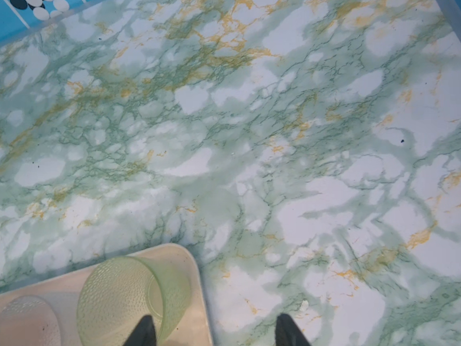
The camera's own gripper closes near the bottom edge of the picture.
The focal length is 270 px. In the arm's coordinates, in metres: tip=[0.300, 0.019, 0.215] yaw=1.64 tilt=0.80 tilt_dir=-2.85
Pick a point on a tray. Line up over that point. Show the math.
Tray: pixel (191, 339)
Going straight down, the gripper lands at: (254, 285)
Error right in the picture ≈ -0.068 m
Error up in the picture ≈ -0.051 m
Picture right, in the arm's axes = (cos(yaw), sin(yaw)) = (cos(1.64), sin(1.64)) = (-0.069, 0.998)
Picture up, in the arm's axes = (-sin(yaw), cos(yaw)) = (-0.998, -0.069)
Move = error right × picture right + error up × picture up = -0.068 × (-0.069, 0.998) + (-0.051) × (-0.998, -0.069) = (0.056, -0.064) m
Goal = tip + move = (0.300, 0.019) + (0.056, -0.064) = (0.356, -0.045) m
Distance to move = √(0.056² + (-0.064)²) = 0.085 m
Lined up before moving (within 0.02 m)? 0.085 ≥ 0.02, so no
